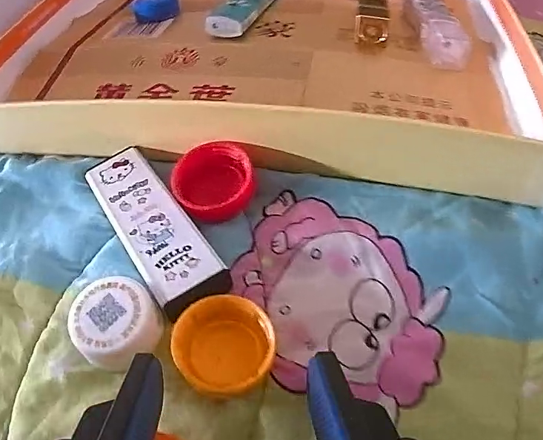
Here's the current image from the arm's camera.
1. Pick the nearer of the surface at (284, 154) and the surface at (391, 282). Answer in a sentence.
That's the surface at (391, 282).
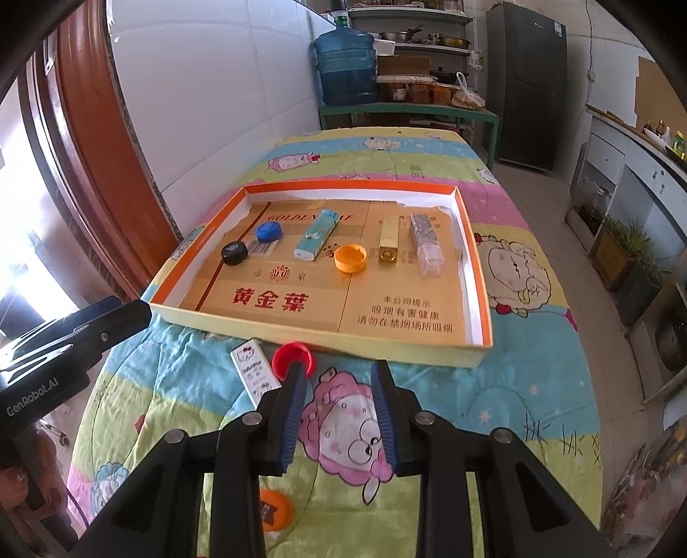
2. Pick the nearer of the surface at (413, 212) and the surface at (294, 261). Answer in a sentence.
That's the surface at (294, 261).
